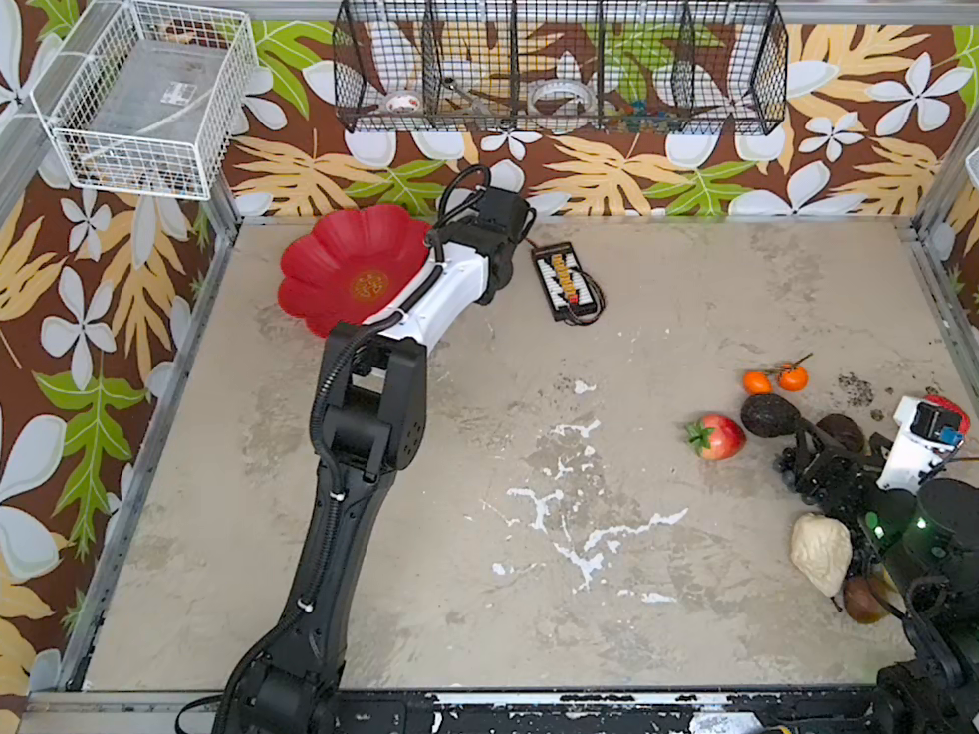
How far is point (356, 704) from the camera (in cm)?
77.3
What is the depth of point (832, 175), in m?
1.200
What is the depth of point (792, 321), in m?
1.103
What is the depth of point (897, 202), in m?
1.246
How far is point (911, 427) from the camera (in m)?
0.687
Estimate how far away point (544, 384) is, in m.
1.030
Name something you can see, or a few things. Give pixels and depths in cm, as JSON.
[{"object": "red apple with leaf", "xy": [714, 437], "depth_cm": 93.0}, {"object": "dark avocado", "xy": [768, 415], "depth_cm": 94.3}, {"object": "orange tangerines on twig", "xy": [792, 376], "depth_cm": 101.2}, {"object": "dark purple mangosteen", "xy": [841, 427], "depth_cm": 93.2}, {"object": "black wire basket", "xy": [625, 54], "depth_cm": 99.3}, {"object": "brown round fruit", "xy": [864, 604], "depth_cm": 80.4}]
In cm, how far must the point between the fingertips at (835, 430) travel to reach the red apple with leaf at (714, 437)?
16.9
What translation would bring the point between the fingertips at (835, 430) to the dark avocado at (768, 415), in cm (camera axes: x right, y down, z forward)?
-2.7, 0.8, 14.6
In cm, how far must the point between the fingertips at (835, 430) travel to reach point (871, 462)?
9.4
